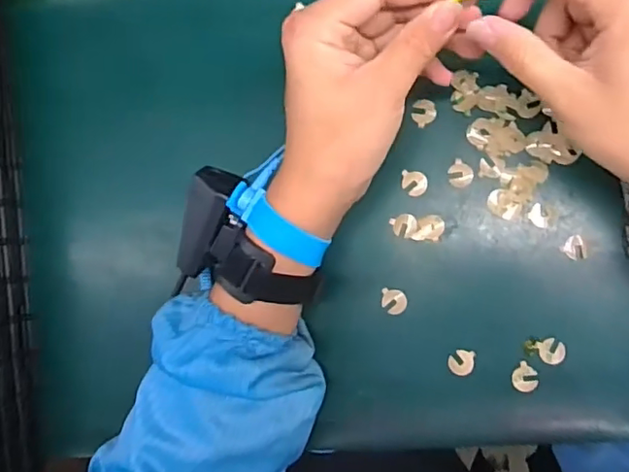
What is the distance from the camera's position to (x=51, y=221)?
492mm

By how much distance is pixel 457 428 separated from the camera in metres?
0.396

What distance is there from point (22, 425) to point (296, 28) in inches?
14.17

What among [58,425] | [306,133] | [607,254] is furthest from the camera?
[58,425]

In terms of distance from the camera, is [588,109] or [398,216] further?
[398,216]

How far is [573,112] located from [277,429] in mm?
272

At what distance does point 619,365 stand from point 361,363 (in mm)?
179

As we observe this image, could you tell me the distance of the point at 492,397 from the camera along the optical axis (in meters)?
0.389

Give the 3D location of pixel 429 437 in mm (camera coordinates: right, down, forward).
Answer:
(83, 145, 402)

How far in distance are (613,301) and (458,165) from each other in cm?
14.2

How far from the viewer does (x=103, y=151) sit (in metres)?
0.473

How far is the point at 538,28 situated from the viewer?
1.041ft

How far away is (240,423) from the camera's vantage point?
0.376 meters

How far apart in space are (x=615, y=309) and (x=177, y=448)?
0.984 feet

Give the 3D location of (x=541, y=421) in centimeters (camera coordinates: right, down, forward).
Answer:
(15.9, 13.0, 38.0)

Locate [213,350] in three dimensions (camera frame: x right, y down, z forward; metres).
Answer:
(-0.058, 0.068, 0.352)

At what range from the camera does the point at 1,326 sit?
0.466 m

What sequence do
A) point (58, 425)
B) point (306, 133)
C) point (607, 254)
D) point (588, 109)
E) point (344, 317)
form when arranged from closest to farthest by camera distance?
1. point (588, 109)
2. point (306, 133)
3. point (607, 254)
4. point (344, 317)
5. point (58, 425)

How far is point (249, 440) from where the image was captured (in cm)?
38.4

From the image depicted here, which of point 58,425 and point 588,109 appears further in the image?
point 58,425

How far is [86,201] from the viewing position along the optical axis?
48.1 cm

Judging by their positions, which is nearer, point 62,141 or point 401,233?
point 401,233

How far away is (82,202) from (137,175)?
0.051 meters
